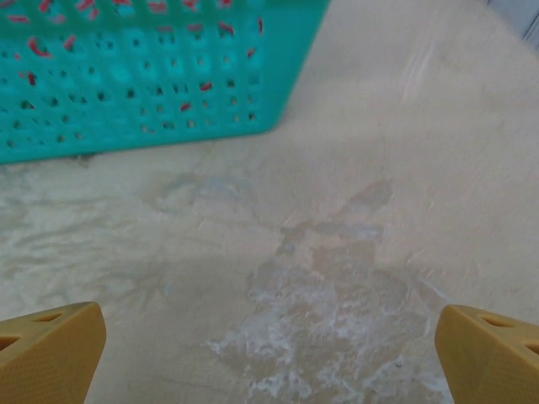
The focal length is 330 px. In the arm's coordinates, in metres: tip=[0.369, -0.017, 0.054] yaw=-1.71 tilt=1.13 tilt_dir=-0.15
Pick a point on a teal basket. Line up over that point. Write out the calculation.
Teal basket: at (102, 75)
Where the gripper would land: (267, 353)
Offset right in the picture ≈ -0.067 m
Offset up in the picture ≈ 0.086 m
Picture right, in the arm's axes = (cos(yaw), sin(yaw)) = (cos(-1.71), sin(-1.71)) = (-0.139, -0.990)
Picture up, in the arm's axes = (-sin(yaw), cos(yaw)) = (0.990, -0.139)
Move = offset right × picture right + offset up × picture up = -0.067 × (-0.139, -0.990) + 0.086 × (0.990, -0.139) = (0.094, 0.054) m
New position = tip + move = (0.369, -0.017) + (0.094, 0.054) = (0.463, 0.037) m
Distance to move = √(0.094² + 0.054²) = 0.108 m
Already lined up (within 0.02 m)? 0.108 ≥ 0.02, so no
